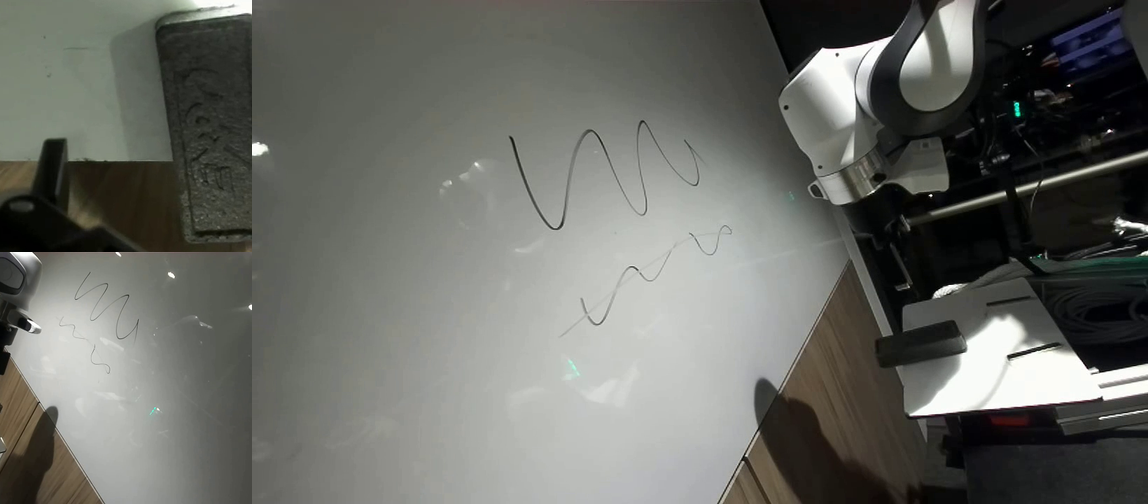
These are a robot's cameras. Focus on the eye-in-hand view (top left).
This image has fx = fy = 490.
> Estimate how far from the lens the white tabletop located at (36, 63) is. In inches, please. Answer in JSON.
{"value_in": 11.4}
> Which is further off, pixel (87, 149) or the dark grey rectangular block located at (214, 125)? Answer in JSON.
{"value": "pixel (87, 149)"}
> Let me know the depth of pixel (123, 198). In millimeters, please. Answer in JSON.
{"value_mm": 849}
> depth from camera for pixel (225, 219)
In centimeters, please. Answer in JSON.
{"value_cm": 27.7}
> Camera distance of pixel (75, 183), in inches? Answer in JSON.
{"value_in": 35.2}
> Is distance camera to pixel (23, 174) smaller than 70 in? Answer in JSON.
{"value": true}
